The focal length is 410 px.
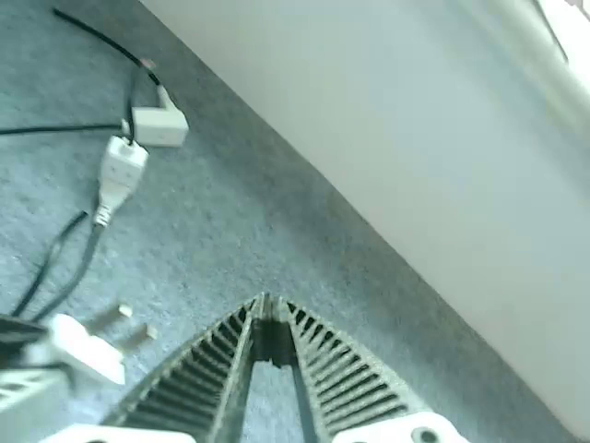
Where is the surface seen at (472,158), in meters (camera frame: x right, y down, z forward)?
(0.169, -0.064, 0.424)

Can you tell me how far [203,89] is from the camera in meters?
0.49

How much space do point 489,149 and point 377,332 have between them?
0.22 meters

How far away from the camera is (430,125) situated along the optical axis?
423 millimetres

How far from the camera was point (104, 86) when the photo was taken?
42.4 centimetres

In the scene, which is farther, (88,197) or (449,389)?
(449,389)

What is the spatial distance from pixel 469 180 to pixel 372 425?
1.327ft

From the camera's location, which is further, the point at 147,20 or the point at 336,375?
the point at 147,20

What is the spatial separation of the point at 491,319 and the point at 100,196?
0.46 m

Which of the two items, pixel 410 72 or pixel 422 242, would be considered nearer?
pixel 410 72

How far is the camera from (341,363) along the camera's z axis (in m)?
0.10

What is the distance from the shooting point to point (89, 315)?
1.024ft

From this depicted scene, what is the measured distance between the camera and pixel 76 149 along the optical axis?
375 mm

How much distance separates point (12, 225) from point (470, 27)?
1.301 ft

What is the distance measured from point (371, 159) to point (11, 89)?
1.164ft

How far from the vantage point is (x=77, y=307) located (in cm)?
31.0

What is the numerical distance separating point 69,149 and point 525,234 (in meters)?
0.46

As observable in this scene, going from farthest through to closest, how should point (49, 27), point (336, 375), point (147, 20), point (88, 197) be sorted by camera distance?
point (147, 20)
point (49, 27)
point (88, 197)
point (336, 375)

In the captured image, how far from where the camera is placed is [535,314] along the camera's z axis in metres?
0.49

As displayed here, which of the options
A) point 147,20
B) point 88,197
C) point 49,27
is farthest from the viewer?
point 147,20

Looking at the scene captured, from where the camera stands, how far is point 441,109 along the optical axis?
40.8 centimetres

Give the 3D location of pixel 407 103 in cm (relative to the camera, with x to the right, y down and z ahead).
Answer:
(10.2, -11.8, 41.9)

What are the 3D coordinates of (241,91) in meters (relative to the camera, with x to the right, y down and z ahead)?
(-0.076, -0.152, 0.488)
